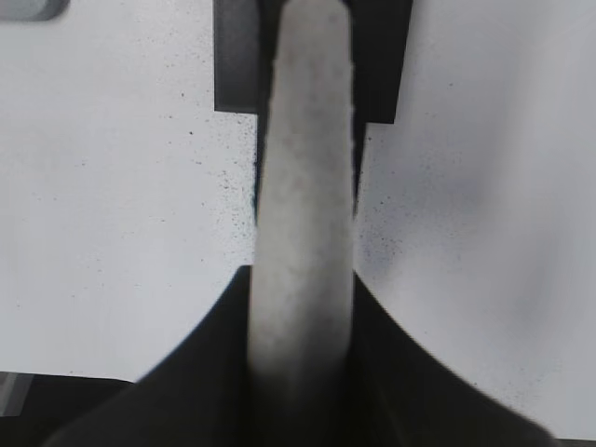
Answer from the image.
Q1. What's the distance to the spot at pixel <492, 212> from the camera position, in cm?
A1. ~22.1 centimetres

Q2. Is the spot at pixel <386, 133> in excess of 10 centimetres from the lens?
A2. yes

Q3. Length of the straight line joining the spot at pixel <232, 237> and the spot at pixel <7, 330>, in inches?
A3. ~5.5 inches

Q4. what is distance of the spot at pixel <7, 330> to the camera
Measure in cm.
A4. ~25.5 centimetres

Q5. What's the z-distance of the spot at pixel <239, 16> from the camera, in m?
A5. ~0.184 metres

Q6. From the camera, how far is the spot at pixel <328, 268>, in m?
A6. ~0.087 metres

